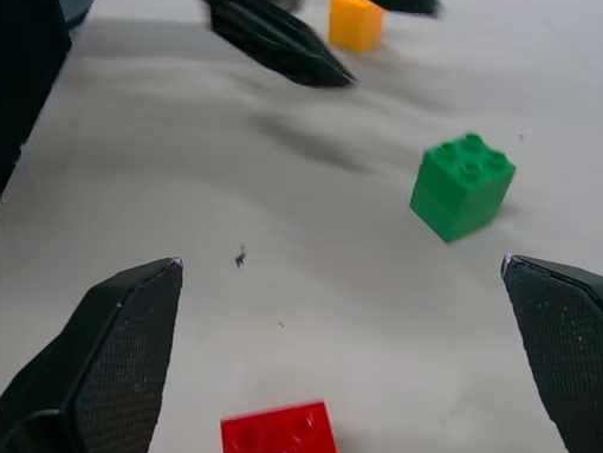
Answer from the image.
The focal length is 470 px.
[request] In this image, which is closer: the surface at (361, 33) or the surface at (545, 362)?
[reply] The surface at (545, 362), I think.
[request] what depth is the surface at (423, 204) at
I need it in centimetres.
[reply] Maybe 22.4cm.
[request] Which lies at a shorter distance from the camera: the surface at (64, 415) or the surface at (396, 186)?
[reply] The surface at (64, 415), I think.
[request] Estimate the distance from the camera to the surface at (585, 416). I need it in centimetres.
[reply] Looks like 7.5cm.
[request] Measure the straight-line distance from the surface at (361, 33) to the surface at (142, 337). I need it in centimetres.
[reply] My estimate is 30.1cm.
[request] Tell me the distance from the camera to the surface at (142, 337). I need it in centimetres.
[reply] Roughly 7.8cm.
